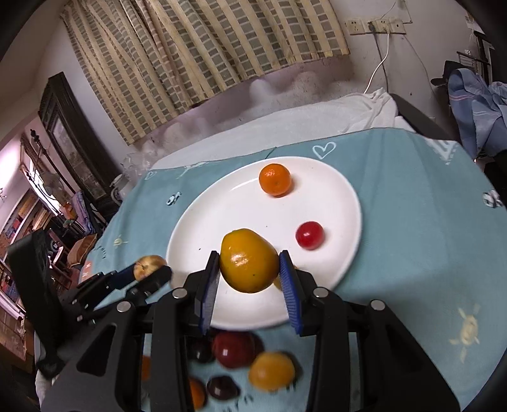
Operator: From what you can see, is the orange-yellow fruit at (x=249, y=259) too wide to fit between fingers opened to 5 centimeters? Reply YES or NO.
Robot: NO
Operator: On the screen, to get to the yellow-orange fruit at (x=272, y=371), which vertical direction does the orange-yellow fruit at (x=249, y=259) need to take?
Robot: Down
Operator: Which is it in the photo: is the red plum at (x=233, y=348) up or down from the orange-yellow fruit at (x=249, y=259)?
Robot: Down
